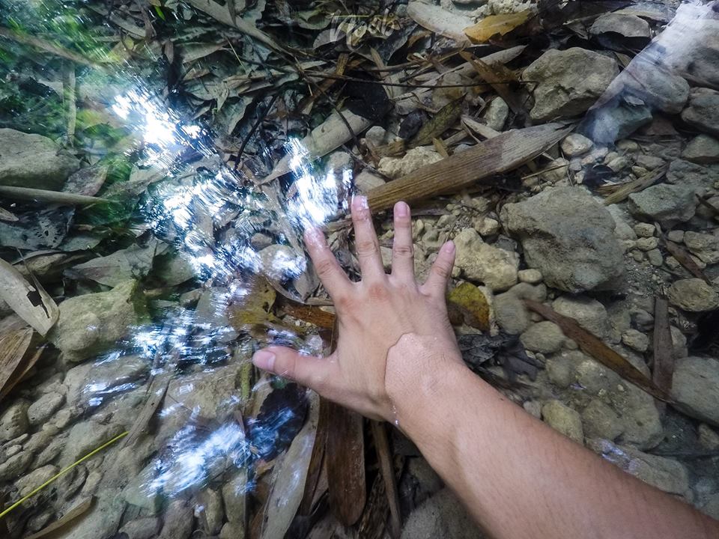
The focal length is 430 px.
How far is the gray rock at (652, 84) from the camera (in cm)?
44.9
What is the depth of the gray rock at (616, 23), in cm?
48.2
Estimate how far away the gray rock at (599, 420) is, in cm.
37.5
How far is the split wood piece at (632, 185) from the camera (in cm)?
43.8
